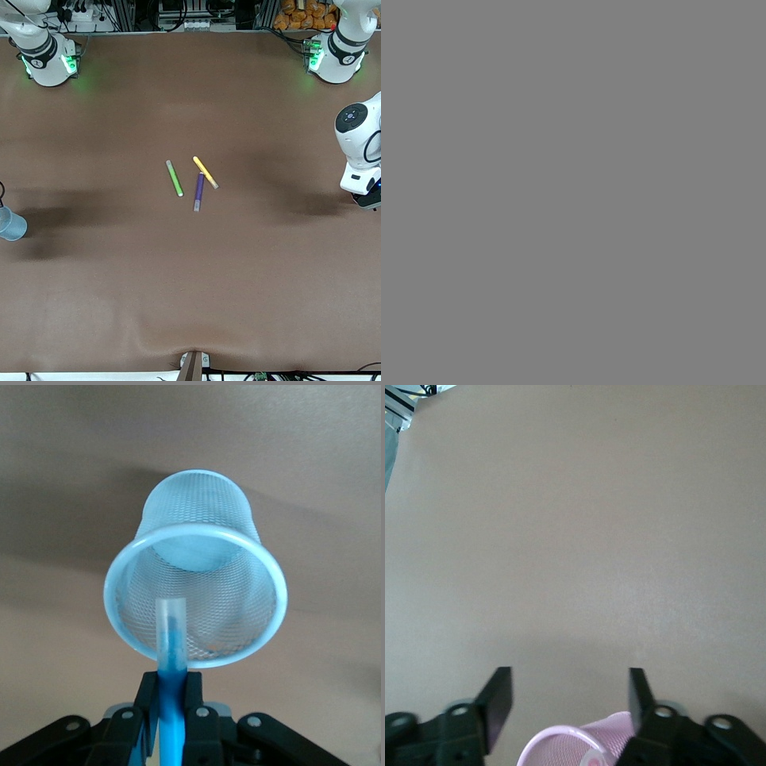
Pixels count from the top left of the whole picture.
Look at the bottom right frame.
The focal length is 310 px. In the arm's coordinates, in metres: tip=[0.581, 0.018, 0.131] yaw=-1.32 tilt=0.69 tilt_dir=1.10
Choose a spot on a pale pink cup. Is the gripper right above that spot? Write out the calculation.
Pale pink cup: at (571, 746)
Spot straight below the gripper: (659, 691)
Gap right in the image: about -0.045 m
Gap up in the image: about -0.037 m
Image right, in the arm's axes = (cos(yaw), sin(yaw)) = (cos(-1.32), sin(-1.32)) = (0.248, -0.969)
Image up, in the arm's axes = (-sin(yaw), cos(yaw)) = (0.969, 0.248)
Move = gap right * image right + gap up * image up = -0.045 * (0.248, -0.969) + (-0.037) * (0.969, 0.248) = (-0.047, 0.034) m
Goal = tip + move = (0.581, 0.018) + (-0.047, 0.034) = (0.534, 0.052) m
Length of the move = sqrt((-0.047)^2 + 0.034^2) = 0.058 m
Lined up (within 0.02 m)? 0.058 >= 0.02, so no
